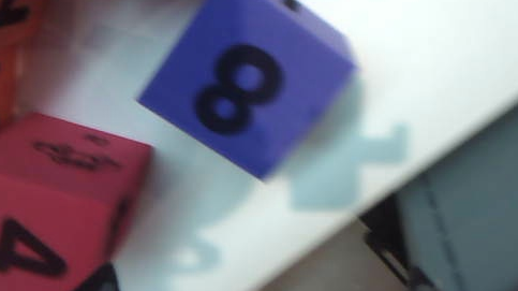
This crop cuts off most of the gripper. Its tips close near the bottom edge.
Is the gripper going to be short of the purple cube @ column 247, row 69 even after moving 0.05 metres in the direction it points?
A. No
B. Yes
B

